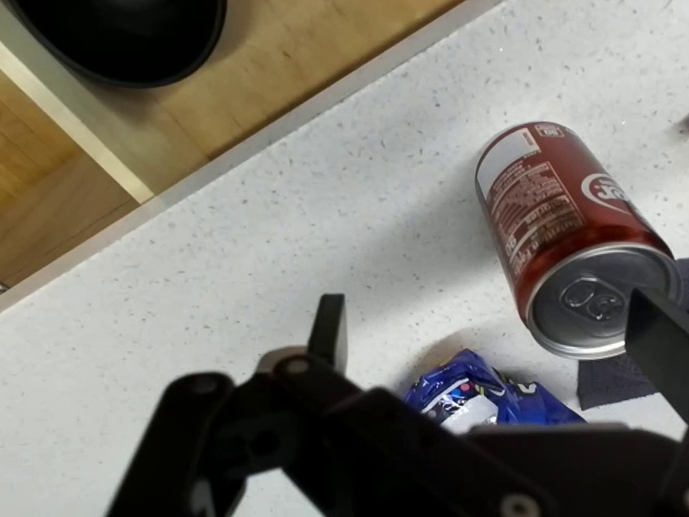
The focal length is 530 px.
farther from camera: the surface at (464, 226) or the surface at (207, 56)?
the surface at (207, 56)

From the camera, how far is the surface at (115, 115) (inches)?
about 13.6 inches

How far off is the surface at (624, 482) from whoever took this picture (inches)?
about 3.2 inches

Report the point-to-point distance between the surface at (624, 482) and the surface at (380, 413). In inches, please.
about 1.6 inches

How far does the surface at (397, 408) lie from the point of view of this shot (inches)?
about 3.7 inches

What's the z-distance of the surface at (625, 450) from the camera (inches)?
about 3.5 inches

